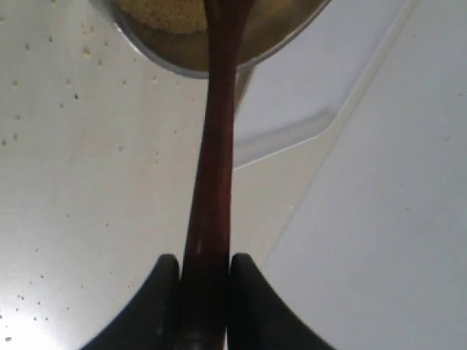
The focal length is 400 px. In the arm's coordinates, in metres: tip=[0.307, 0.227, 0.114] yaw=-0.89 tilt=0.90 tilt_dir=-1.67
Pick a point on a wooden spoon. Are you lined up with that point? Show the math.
Wooden spoon: at (203, 305)
Going straight down, the gripper lands at: (12, 70)
Error right in the picture ~ -0.008 m, ignoring height (the point only appears right of the landing spot because of the viewpoint)
Error up in the picture ~ 0.013 m, ignoring height (the point only appears below the landing spot because of the viewpoint)
Picture right, in the arm's axes = (cos(yaw), sin(yaw)) = (cos(-0.89), sin(-0.89)) = (0.629, -0.777)
Picture up, in the arm's axes = (-sin(yaw), cos(yaw)) = (0.777, 0.629)
Move = error right * picture right + error up * picture up = -0.008 * (0.629, -0.777) + 0.013 * (0.777, 0.629) = (0.005, 0.014) m
New position = tip + move = (0.307, 0.227) + (0.005, 0.014) = (0.312, 0.241) m
Distance to move = sqrt(0.005**2 + 0.014**2) = 0.015 m
Lined up (within 0.02 m)? 0.015 < 0.02, so yes
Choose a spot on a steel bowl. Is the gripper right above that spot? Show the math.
Steel bowl: at (275, 22)
Going straight down, the gripper lands at: (12, 70)
Error right in the picture ~ 0.098 m
Error up in the picture ~ 0.015 m
Picture right, in the arm's axes = (cos(yaw), sin(yaw)) = (cos(-0.89), sin(-0.89)) = (0.629, -0.777)
Picture up, in the arm's axes = (-sin(yaw), cos(yaw)) = (0.777, 0.629)
Move = error right * picture right + error up * picture up = 0.098 * (0.629, -0.777) + 0.015 * (0.777, 0.629) = (0.073, -0.067) m
New position = tip + move = (0.307, 0.227) + (0.073, -0.067) = (0.380, 0.160) m
Distance to move = sqrt(0.073**2 + (-0.067)**2) = 0.099 m
Lined up (within 0.02 m)? 0.099 >= 0.02, so no
